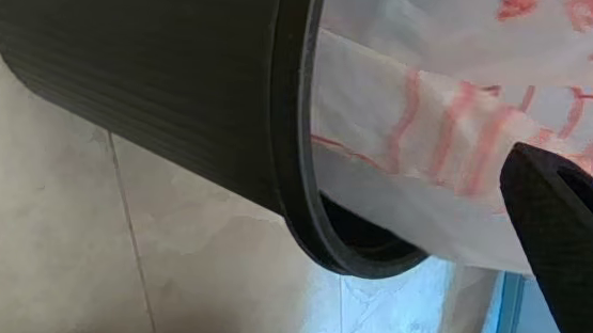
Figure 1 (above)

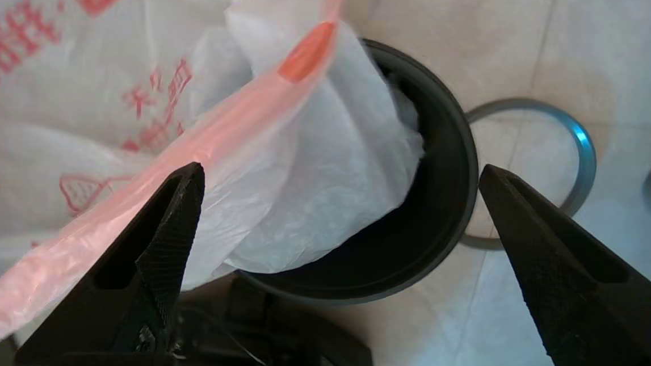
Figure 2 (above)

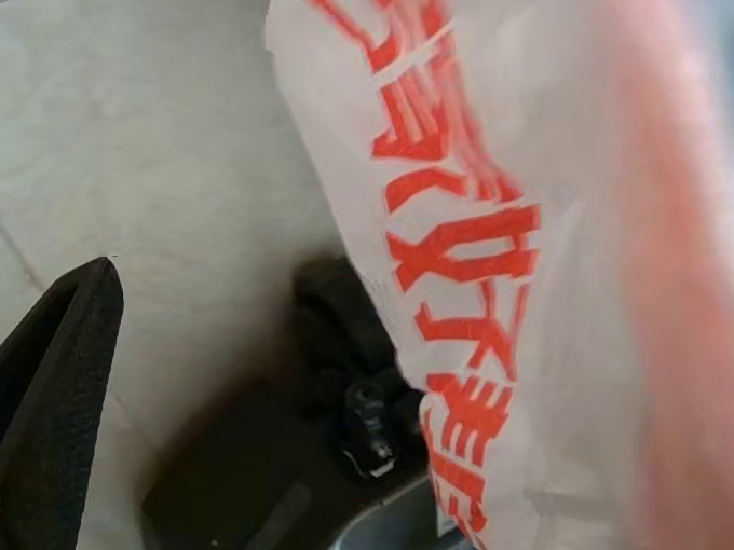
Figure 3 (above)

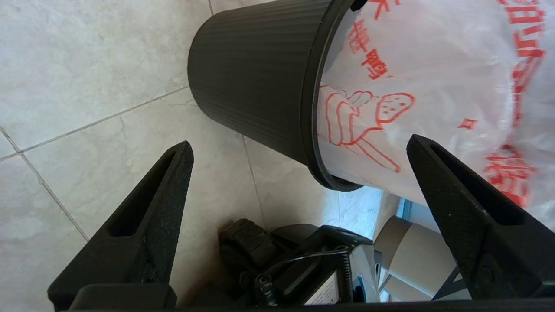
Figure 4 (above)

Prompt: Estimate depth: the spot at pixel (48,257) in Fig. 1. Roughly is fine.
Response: 499 millimetres

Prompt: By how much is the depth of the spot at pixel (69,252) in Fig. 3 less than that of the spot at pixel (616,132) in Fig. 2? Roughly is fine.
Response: 85 millimetres

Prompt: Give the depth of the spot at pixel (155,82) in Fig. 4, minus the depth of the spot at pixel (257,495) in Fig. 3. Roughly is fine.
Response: -68 millimetres

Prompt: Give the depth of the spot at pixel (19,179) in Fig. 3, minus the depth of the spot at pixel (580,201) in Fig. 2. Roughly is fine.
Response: -175 millimetres

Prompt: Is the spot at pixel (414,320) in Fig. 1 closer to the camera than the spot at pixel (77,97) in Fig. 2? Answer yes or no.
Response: no

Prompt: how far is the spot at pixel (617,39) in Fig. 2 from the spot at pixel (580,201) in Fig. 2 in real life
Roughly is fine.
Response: 252 millimetres

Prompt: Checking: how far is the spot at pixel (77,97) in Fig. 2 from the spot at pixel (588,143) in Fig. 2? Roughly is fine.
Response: 764 millimetres

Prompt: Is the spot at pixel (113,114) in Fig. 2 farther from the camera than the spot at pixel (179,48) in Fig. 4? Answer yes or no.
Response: yes

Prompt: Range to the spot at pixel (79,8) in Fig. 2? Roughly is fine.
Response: 479 millimetres

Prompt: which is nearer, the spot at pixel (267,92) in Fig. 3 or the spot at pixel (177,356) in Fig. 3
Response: the spot at pixel (267,92) in Fig. 3

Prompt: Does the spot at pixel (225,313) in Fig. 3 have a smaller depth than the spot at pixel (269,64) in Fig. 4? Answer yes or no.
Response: no

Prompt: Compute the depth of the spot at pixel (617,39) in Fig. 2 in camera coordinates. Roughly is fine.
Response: 500 millimetres

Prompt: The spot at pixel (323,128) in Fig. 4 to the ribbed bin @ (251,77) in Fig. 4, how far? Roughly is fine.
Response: 97 millimetres

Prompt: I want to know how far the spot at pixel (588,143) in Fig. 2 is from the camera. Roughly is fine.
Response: 573 millimetres

